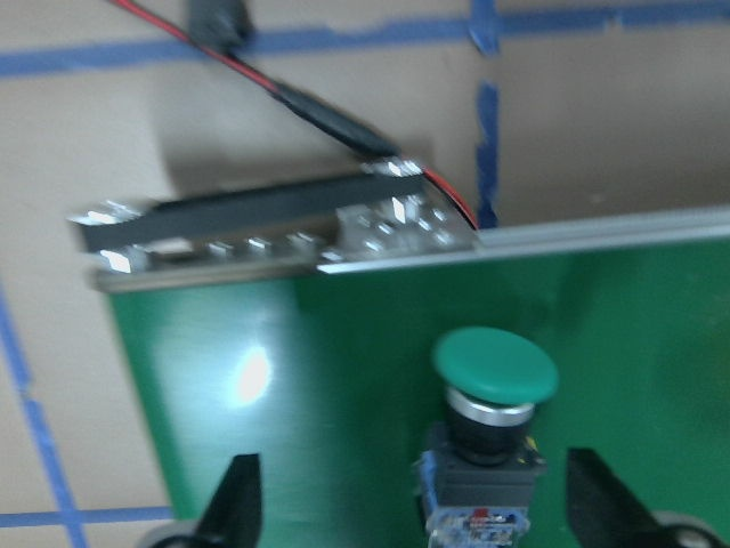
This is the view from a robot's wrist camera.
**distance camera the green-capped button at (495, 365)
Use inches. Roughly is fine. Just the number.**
7

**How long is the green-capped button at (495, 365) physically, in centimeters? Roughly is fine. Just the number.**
4

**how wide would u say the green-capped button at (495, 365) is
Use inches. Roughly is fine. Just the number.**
1

